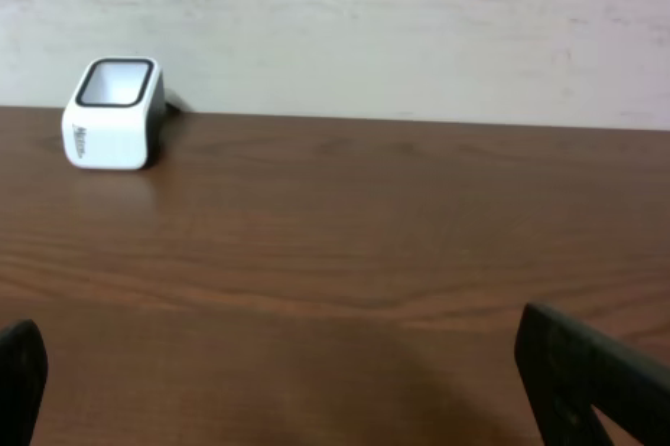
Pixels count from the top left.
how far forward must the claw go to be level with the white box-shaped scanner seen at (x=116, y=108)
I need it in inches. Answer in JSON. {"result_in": 15}
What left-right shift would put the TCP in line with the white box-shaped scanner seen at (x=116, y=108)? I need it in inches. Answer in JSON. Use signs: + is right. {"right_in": -6}
